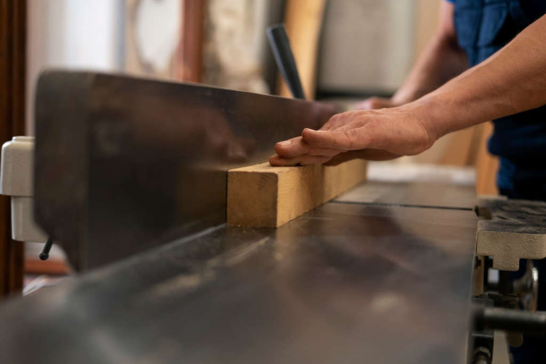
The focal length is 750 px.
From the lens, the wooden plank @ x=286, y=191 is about 74 centimetres away.
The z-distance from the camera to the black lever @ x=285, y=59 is 105 centimetres.
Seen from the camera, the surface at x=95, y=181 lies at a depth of 58 centimetres.
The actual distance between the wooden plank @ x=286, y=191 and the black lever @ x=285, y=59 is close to 36 centimetres.
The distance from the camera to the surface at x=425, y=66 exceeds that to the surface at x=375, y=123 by 58 centimetres.
